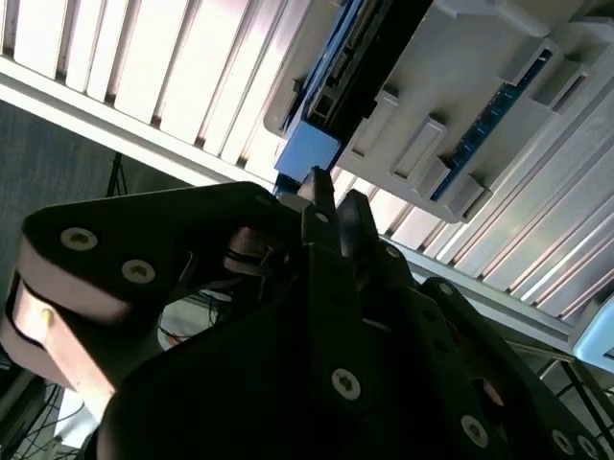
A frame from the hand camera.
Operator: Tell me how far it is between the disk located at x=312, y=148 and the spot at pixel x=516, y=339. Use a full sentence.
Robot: Measured in 3D, the distance from the disk located at x=312, y=148 to the spot at pixel x=516, y=339 is 155 cm.
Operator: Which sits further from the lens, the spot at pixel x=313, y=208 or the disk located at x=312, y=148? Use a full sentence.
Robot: Of the two, the disk located at x=312, y=148 and the spot at pixel x=313, y=208, the farther is the disk located at x=312, y=148.
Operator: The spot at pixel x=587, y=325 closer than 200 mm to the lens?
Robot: No.
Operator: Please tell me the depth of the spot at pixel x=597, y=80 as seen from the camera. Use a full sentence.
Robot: The camera sees the spot at pixel x=597, y=80 at a depth of 30 cm.
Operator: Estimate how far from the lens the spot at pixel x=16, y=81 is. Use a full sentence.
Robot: The spot at pixel x=16, y=81 lies at roughly 31 cm from the camera.
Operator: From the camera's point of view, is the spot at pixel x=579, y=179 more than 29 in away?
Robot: No.
